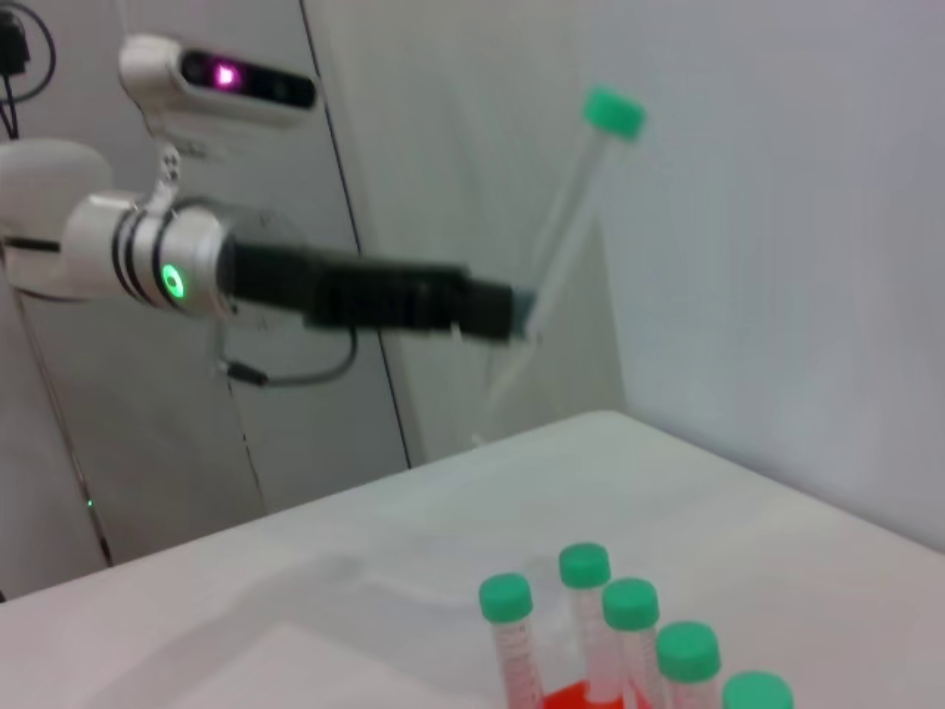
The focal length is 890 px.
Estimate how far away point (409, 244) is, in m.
1.810
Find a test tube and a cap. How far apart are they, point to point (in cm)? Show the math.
Test tube: pixel (504, 594), depth ≈ 35.2 cm
Cap: pixel (687, 646), depth ≈ 29.9 cm
Gap across the image ≈ 6.0 cm
Depth gap = 35.2 − 29.9 = 5.3 cm
Straight-line distance = √(gap across the image² + depth gap²) = √(6.0² + 5.3²) = 8.0 cm
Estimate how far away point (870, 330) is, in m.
0.573
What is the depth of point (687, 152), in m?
0.693
